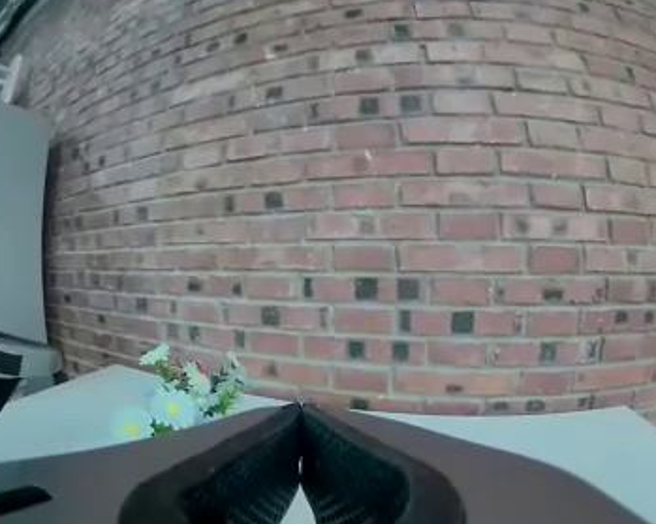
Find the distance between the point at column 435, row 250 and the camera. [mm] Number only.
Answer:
502
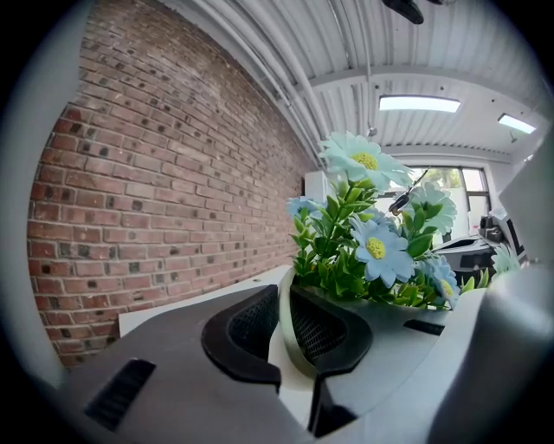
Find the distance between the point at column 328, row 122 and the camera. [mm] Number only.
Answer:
1758
